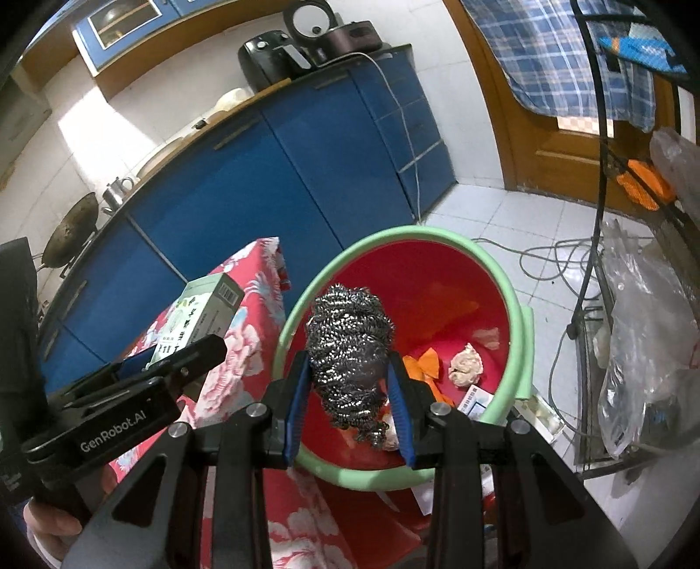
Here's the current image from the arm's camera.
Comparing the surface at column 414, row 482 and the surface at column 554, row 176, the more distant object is the surface at column 554, row 176.
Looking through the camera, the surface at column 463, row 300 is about 296 millimetres away.
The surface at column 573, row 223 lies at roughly 772 millimetres from the camera.
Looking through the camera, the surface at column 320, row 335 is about 118 millimetres away.
